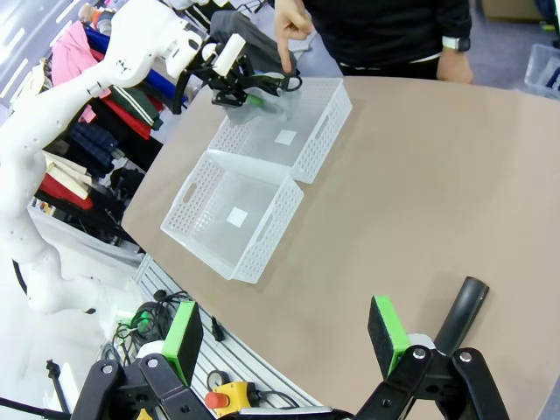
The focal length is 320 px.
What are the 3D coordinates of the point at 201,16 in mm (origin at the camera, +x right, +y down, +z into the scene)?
(-619, -1570, 2104)

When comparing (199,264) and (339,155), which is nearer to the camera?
(339,155)

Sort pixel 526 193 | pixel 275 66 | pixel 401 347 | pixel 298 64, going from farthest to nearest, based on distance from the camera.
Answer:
pixel 298 64 → pixel 275 66 → pixel 526 193 → pixel 401 347

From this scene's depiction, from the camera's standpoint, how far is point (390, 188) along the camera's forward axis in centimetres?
49.8

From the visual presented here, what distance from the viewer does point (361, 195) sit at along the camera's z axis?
0.52 m

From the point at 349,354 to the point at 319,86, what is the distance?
1.662ft

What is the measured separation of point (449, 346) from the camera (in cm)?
31.7

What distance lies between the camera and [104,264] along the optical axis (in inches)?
74.43

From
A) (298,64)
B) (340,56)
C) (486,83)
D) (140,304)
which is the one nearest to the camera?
(340,56)

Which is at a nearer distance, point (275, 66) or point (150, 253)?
point (150, 253)

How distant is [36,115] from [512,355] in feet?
2.85

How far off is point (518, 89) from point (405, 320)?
1.60 m

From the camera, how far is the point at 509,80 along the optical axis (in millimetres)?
1301

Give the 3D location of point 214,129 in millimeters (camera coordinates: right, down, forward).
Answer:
(-193, -256, 900)

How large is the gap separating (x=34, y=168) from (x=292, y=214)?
558 millimetres

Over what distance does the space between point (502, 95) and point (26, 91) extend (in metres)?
2.20

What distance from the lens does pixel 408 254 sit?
0.44m

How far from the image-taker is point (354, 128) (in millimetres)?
594

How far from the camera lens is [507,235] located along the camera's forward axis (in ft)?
1.17

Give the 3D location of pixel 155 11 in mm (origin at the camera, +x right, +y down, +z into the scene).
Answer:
(-229, -373, 466)

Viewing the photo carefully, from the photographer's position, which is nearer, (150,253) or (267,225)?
(267,225)

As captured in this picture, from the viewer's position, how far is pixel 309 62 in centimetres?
242.2

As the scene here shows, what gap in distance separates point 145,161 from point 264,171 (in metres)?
1.80
